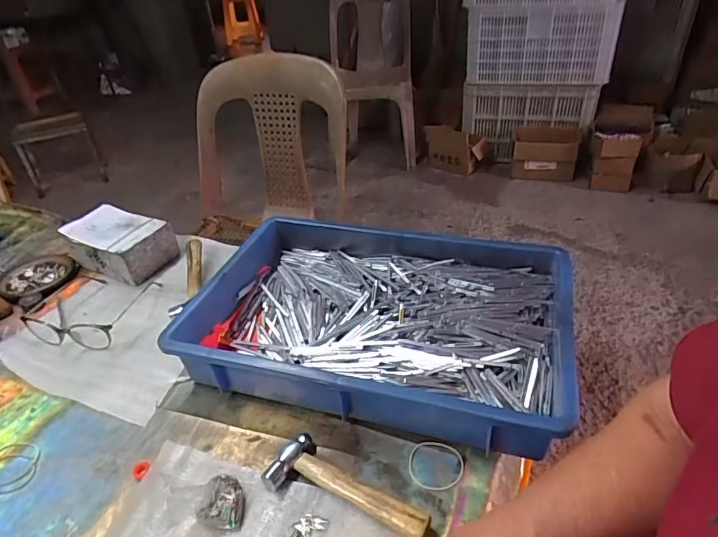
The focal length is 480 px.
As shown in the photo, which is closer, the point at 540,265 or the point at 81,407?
the point at 81,407

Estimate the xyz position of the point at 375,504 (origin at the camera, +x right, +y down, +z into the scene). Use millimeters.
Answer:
(15, 209, 421)

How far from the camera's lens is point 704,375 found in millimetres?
268

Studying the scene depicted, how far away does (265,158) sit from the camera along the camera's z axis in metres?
1.088

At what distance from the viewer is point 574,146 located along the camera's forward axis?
1.658m

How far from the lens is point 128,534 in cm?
41.8

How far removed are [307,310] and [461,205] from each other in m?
1.229

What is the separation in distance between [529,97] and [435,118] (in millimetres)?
415

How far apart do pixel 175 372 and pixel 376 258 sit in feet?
0.985

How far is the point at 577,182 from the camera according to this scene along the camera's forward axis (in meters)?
1.734

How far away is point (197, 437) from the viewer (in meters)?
0.504

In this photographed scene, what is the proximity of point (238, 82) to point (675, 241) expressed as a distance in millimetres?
1325

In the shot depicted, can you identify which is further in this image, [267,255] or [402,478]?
[267,255]

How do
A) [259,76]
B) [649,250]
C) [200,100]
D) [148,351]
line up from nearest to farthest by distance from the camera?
[148,351] < [259,76] < [200,100] < [649,250]

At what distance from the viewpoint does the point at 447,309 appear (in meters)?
0.568

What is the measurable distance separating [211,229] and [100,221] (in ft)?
1.122

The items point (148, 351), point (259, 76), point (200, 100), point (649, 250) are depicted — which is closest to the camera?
point (148, 351)

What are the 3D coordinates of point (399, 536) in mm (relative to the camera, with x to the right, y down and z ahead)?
(34, 231, 409)

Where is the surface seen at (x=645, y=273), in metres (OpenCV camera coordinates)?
(0.815, 0.014, 1.355)

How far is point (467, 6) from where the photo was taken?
1.572 meters

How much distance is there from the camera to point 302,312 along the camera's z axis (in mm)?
629

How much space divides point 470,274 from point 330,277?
18.9 centimetres
